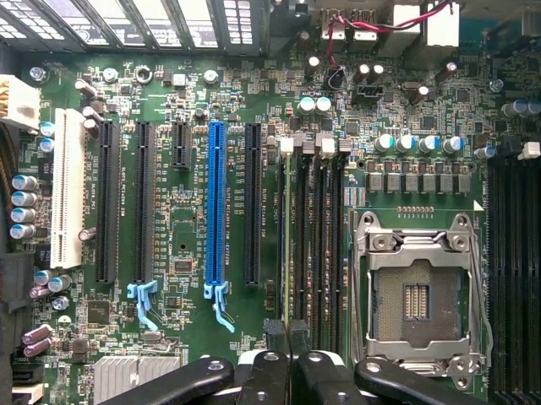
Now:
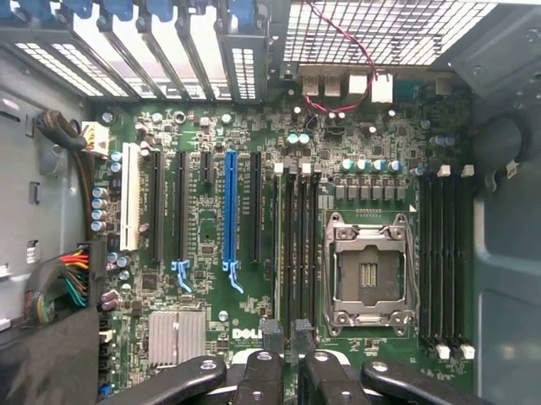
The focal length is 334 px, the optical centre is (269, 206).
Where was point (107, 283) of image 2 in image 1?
[37, 315]
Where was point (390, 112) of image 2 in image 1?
[449, 66]
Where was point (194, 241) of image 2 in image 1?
[164, 254]
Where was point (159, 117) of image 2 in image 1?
[113, 74]
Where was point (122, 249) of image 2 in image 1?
[53, 265]
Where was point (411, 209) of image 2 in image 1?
[476, 207]
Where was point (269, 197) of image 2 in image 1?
[272, 190]
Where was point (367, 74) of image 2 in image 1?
[420, 3]
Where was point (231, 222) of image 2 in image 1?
[217, 225]
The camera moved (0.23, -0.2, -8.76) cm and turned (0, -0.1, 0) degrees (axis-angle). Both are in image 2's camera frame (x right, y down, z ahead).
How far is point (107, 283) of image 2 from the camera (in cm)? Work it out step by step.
Match in image 1: (37, 315)
Lens distortion: small
Without the rotation = (37, 315) rotated by (0, 0.1, 0) degrees = (38, 315)
Shift in x = 38 − 107 = -69 px
Pixels from centre = 38 − 269 = -231 px
Depth = (focal length × move right − pixels from centre × move ahead) / shift = (334 × 0.23 − (-231) × (-8.76)) / (-69) = (76.82 − 2023.56) / (-69) = -1946.74 / (-69) = 28.2 cm
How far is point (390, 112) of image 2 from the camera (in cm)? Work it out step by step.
Match in image 1: (449, 66)
Lens distortion: small
Without the rotation = (449, 66) rotated by (0, 0.1, 0) degrees = (450, 66)
Shift in x = 450 − 390 = 60 px
Pixels from centre = 450 − 269 = 181 px
Depth = (focal length × move right − pixels from centre × move ahead) / shift = (334 × 0.23 − 181 × (-8.76)) / 60 = (76.82 − (-1585.56)) / 60 = 1662.38 / 60 = 27.7 cm
